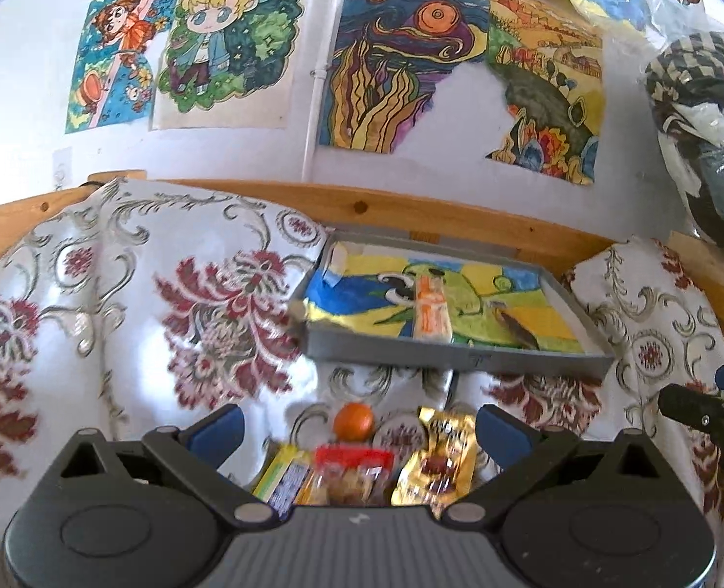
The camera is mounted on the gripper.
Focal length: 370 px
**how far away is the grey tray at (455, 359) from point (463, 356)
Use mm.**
about 8 millimeters

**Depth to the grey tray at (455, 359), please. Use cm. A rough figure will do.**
about 34 centimeters

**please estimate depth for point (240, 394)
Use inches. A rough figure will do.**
about 11 inches

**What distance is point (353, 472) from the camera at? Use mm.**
about 236 millimeters

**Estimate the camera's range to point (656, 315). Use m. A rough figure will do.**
about 0.37 meters

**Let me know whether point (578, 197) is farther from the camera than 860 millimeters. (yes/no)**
no

